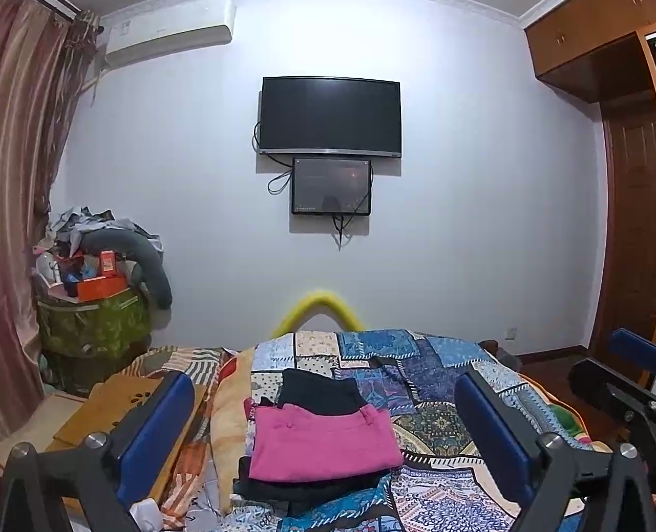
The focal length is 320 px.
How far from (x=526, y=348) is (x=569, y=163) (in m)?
1.395

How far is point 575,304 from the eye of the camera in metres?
1.878

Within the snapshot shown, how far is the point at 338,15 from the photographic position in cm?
146.0

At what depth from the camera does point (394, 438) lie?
486 mm

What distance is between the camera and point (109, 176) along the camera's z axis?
152.6 centimetres

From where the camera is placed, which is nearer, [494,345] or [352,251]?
[494,345]

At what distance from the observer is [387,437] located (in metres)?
0.487

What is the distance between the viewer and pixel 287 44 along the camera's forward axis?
1480 mm

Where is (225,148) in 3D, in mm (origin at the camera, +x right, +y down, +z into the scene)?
(-553, -646, 1563)

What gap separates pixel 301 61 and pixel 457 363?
5.494 feet

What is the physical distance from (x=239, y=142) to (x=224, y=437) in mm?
1452

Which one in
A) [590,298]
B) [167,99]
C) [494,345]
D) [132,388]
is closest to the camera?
[132,388]

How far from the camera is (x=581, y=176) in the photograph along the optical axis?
171.6cm

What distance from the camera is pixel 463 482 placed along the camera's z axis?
0.413 metres

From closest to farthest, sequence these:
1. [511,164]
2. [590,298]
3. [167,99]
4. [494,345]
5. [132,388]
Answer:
[132,388]
[494,345]
[167,99]
[511,164]
[590,298]

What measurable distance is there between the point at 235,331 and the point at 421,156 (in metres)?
1.439

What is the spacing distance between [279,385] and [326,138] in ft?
4.009

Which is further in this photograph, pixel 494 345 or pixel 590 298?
pixel 590 298

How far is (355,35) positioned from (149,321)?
208.2 centimetres

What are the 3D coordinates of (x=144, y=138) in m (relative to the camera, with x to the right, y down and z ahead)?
(-1.071, -0.768, 1.514)

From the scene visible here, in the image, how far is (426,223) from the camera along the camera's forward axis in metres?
1.696

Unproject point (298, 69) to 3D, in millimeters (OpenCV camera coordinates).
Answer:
(-159, -1104, 1514)

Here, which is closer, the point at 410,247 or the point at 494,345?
the point at 494,345
